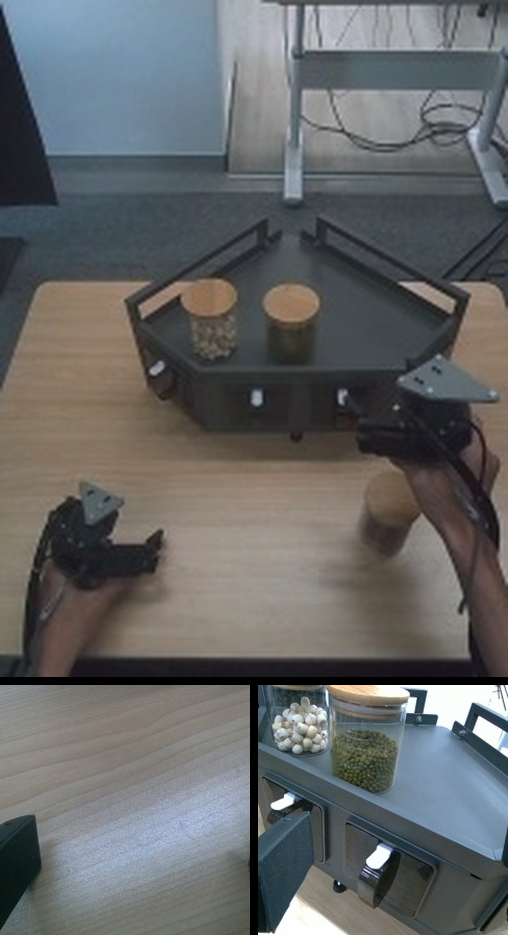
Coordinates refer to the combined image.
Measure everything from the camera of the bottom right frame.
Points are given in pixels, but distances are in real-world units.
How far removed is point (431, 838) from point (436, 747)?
0.205 m

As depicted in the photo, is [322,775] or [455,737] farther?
[455,737]

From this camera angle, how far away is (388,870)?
0.179m

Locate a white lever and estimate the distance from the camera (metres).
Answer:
[380, 857], 0.174 metres

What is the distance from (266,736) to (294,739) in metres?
0.069

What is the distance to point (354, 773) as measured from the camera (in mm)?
197

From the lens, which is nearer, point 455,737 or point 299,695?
point 299,695

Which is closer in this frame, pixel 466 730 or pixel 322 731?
pixel 322 731

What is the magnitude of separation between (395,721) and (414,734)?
0.185m

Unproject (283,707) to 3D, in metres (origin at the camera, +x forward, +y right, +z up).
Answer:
(0.224, -0.098, 0.101)

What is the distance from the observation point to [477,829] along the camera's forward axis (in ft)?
0.631

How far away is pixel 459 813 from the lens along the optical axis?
0.676 feet

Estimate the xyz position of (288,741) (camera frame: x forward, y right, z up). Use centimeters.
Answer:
(24.4, -10.1, 7.3)

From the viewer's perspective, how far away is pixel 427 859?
0.541 ft

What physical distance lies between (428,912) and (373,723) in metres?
0.167

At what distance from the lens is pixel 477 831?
0.190 metres

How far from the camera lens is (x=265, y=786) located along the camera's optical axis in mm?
236

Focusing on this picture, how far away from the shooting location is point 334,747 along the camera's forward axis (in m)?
0.195
